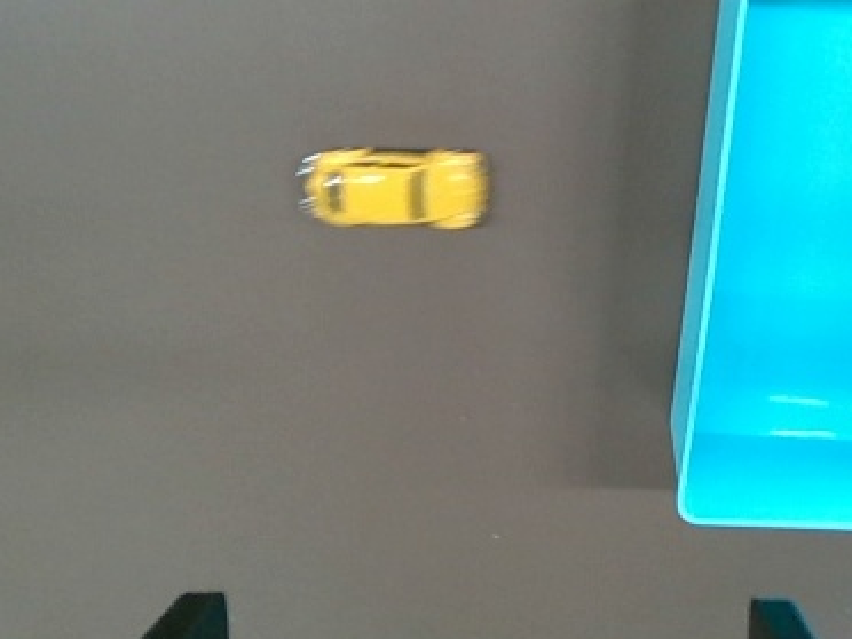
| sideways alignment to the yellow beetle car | Left: 5.8 centimetres. |
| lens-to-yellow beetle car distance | 54.0 centimetres. |
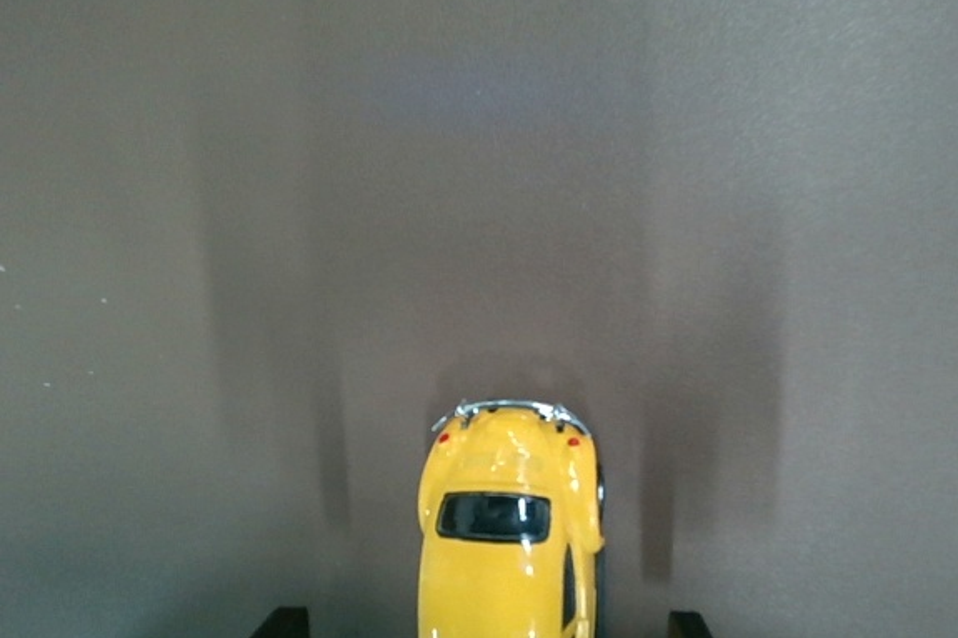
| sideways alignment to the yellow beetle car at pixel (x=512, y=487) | Right: 0.5 centimetres. |
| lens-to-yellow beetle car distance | 14.6 centimetres. |
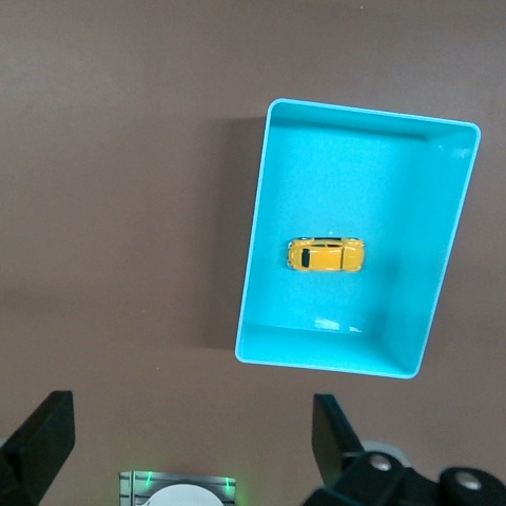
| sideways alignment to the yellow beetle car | Right: 13.2 centimetres. |
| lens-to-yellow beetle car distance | 54.9 centimetres. |
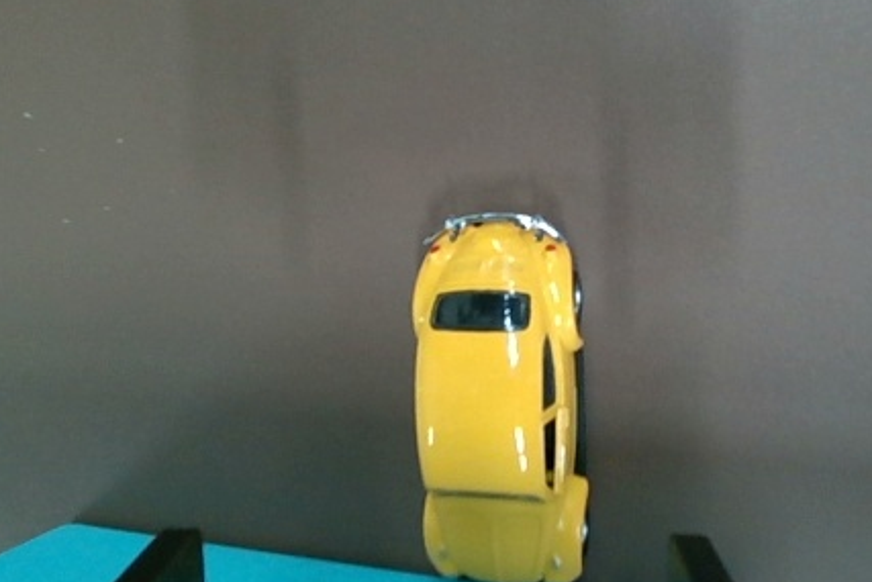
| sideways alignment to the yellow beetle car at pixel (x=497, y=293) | Right: 1.2 centimetres. |
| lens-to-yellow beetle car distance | 20.6 centimetres. |
